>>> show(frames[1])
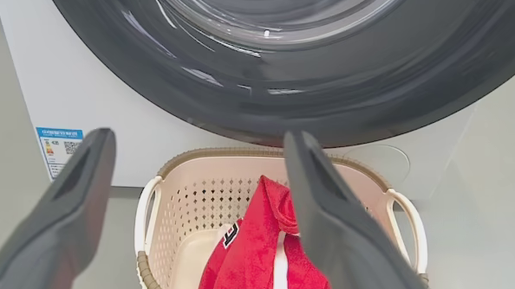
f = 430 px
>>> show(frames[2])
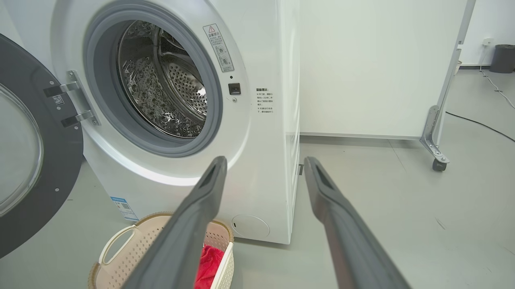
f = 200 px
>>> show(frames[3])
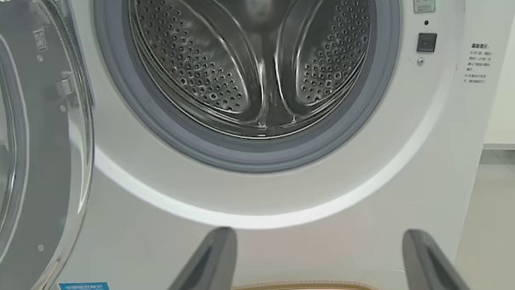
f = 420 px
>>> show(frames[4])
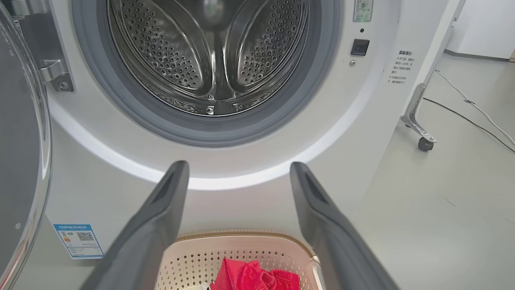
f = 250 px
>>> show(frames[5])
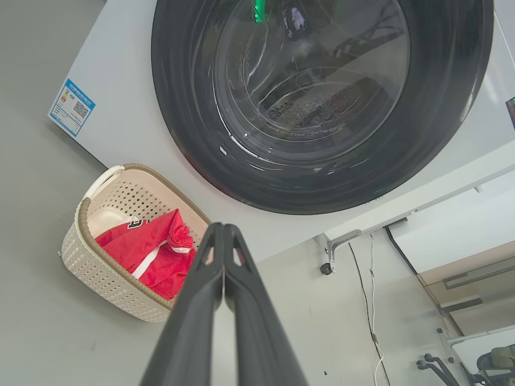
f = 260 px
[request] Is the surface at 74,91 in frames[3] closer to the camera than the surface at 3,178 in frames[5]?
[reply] Yep.
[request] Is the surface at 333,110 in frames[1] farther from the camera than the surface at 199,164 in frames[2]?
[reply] Nope.
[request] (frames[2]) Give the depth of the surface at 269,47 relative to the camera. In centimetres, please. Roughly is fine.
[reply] 31
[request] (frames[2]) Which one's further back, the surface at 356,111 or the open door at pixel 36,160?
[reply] surface at 356,111
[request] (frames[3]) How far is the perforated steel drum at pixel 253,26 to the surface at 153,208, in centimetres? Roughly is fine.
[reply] 44
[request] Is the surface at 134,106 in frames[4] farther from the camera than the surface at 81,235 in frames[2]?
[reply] Nope.
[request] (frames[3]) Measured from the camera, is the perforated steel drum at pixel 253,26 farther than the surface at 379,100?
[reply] Yep.
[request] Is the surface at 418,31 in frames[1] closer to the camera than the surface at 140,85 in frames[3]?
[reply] Yep.
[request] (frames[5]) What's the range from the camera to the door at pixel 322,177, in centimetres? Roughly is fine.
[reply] 48
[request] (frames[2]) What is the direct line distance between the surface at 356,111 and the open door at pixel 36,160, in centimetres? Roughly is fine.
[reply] 106
